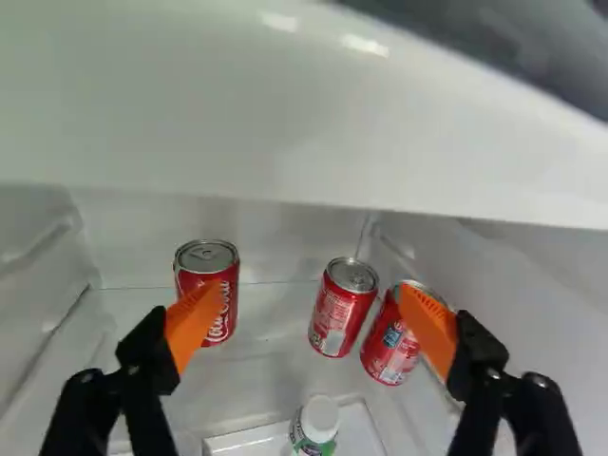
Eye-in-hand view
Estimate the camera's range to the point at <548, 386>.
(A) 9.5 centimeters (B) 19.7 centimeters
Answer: A
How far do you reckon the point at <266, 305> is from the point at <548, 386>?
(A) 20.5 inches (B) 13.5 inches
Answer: B
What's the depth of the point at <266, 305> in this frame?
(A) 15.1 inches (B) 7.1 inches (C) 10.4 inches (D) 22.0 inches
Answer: A
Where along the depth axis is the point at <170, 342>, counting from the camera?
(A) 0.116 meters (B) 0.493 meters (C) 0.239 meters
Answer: A
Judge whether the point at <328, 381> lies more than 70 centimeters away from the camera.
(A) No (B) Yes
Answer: A
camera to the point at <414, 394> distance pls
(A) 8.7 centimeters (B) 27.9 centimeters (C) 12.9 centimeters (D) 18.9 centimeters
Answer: B
